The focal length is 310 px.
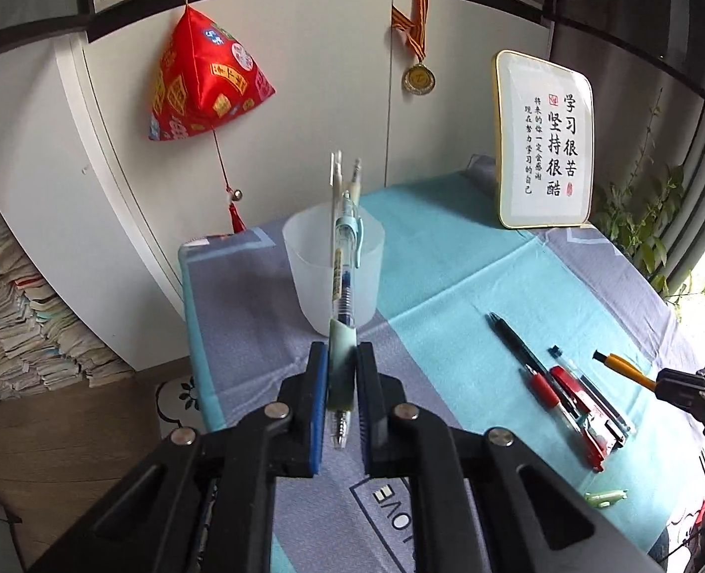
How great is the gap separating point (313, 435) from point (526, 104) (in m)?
0.420

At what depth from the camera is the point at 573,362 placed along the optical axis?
9.64 inches

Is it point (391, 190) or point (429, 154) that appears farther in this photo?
point (429, 154)

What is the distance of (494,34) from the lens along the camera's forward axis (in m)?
0.458

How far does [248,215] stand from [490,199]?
45.2 centimetres

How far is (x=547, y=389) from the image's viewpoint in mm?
223

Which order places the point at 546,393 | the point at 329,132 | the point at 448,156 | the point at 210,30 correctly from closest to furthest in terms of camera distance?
the point at 546,393 → the point at 210,30 → the point at 329,132 → the point at 448,156

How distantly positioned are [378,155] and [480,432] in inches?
22.31

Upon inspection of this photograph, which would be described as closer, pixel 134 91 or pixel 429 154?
pixel 134 91

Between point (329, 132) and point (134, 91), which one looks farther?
point (329, 132)

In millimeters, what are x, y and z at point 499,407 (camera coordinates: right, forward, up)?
(126, 225, -104)

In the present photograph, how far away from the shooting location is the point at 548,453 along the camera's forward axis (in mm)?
193

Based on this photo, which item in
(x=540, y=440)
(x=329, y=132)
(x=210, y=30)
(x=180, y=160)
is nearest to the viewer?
(x=540, y=440)

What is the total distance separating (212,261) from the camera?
0.329 m

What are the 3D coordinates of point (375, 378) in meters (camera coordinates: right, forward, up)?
(0.008, 0.098, -0.030)

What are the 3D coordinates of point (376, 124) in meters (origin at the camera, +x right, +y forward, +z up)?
(0.051, 0.551, 0.325)

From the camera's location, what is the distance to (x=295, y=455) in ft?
0.227

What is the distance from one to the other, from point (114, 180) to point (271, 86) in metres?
0.318

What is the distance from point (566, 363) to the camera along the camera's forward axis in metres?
0.245

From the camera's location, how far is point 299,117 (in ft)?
1.560

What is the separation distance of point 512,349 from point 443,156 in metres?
0.574

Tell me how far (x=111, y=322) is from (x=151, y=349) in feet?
0.480

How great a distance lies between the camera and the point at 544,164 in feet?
1.082
